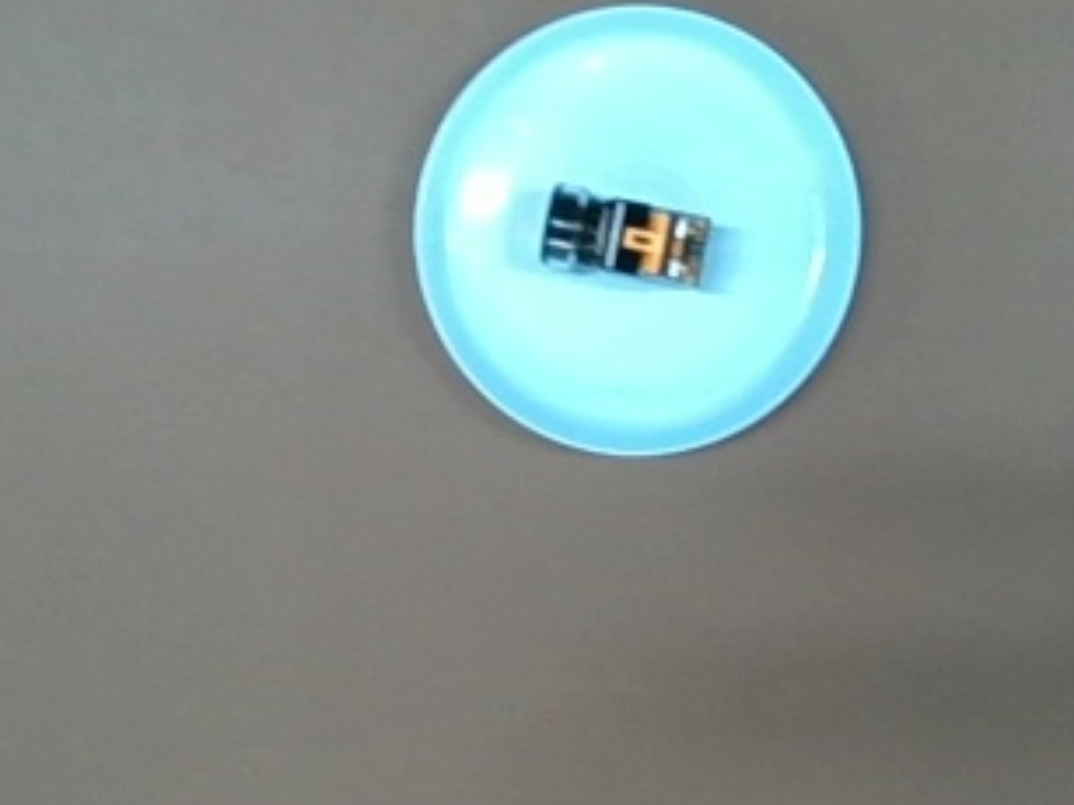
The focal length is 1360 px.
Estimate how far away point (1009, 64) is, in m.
0.572
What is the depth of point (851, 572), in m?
0.603
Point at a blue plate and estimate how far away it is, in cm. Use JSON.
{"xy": [624, 103], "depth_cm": 57.0}
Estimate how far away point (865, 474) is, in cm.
59.7
